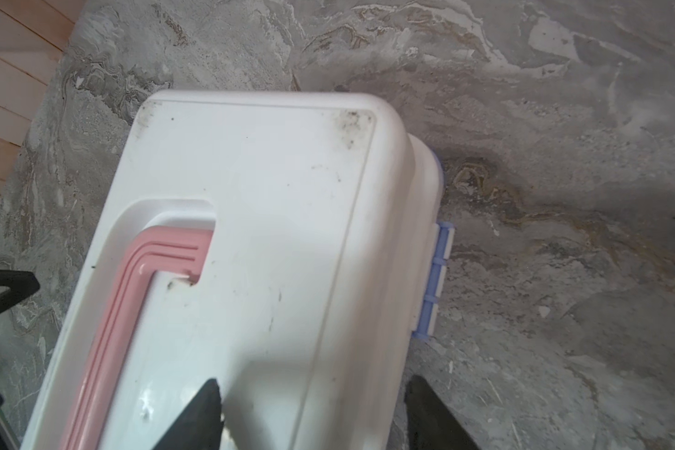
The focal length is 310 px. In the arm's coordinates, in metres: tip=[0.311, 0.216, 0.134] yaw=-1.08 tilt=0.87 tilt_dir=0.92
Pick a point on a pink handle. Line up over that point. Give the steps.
Pink handle: at (165, 249)
Where the gripper would land: (304, 395)
Error right in the picture ≈ -0.060 m
Error up in the picture ≈ 0.047 m
Picture right, in the arm's axes = (cos(yaw), sin(yaw)) = (cos(-1.08), sin(-1.08)) = (0.471, -0.882)
Picture up, in the arm's axes = (-sin(yaw), cos(yaw)) = (0.882, 0.471)
Move = error right × picture right + error up × picture up = -0.060 × (0.471, -0.882) + 0.047 × (0.882, 0.471) = (0.013, 0.075) m
Goal = tip + move = (0.311, 0.216) + (0.013, 0.075) = (0.324, 0.291) m
Length of the move = √(0.013² + 0.075²) = 0.076 m
Lined up before moving (within 0.02 m)? 0.076 ≥ 0.02, so no
